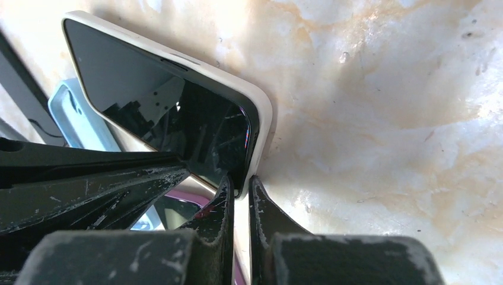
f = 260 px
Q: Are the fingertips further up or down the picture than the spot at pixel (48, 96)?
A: Down.
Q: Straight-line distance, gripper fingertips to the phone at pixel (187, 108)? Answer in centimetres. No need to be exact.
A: 5 centimetres.
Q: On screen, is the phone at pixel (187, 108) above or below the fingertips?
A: Above.
